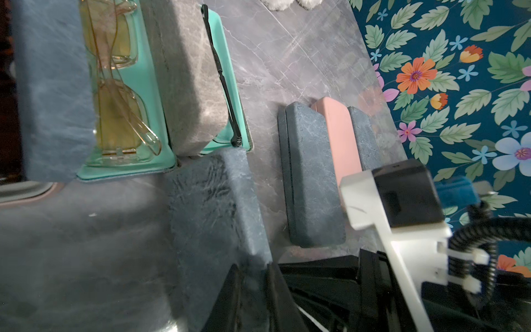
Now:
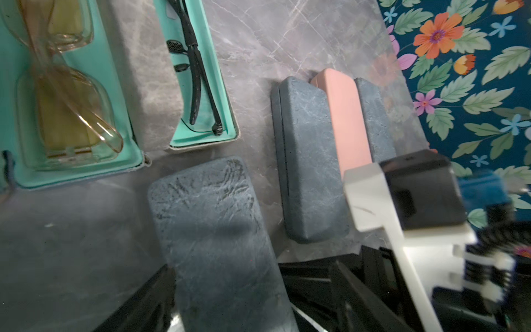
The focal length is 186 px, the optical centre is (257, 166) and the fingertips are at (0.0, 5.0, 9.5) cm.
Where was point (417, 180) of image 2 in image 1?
[401, 183]
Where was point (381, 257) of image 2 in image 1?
[378, 260]
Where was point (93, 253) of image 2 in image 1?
[127, 243]
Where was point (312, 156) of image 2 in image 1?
[314, 170]
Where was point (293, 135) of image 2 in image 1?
[298, 151]
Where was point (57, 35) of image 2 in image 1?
[113, 56]
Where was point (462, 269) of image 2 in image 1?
[446, 265]
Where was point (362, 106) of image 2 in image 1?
[355, 131]
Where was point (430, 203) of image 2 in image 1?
[412, 202]
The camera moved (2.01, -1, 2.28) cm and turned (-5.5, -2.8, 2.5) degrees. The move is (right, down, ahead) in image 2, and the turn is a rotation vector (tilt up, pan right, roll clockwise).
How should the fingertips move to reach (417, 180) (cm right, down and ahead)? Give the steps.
Same point in image 1: (401, 183)
Lens distortion: small
With the camera's turn undone = (401, 183) rotated by (5.5, 2.8, -2.5) degrees = (416, 159)
Parallax in y = 159 − 180 = -21 px
Pixels from centre = 159 − 166 = -7 px
Depth = (focal length × move down − pixels from centre × move ahead) ÷ parallax = (186 × (-1) − (-7) × 2.28) ÷ (-21) = (-186 − (-15.96)) ÷ (-21) = -170.04 ÷ (-21) = 8.1 cm
Right of the camera = (x − centre x) × depth ÷ focal length = (417 − 257) × 8.1 ÷ 186 = 7.0 cm
Down from the camera = (y − centre y) × depth ÷ focal length = (180 − 166) × 8.1 ÷ 186 = 0.6 cm
From the fingertips = (right, down, depth) − fingertips = (7.0, 0.6, 8.1) − (0.0, 5.0, 9.5) = (7.0, -4.4, -1.4) cm
Is that point where the fingertips would close? no
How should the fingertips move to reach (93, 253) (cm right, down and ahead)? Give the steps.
Same point in image 1: (127, 243)
Lens distortion: small
With the camera's turn undone = (127, 243) rotated by (5.5, 2.8, -2.5) degrees = (147, 226)
Parallax in x = 147 − 93 = 54 px
Pixels from centre = 147 − 257 = -110 px
Depth = (focal length × move right − pixels from centre × move ahead) ÷ parallax = (186 × 2.01 − (-110) × 2.28) ÷ 54 = (373.86 − (-250.8)) ÷ 54 = 624.66 ÷ 54 = 11.6 cm
Right of the camera ≈ -10.3 cm
Down from the camera ≈ 5.1 cm
From the fingertips = (right, down, depth) − fingertips = (-10.3, 5.1, 11.6) − (0.0, 5.0, 9.5) = (-10.3, 0.1, 2.1) cm
Is that point where the fingertips would close? no
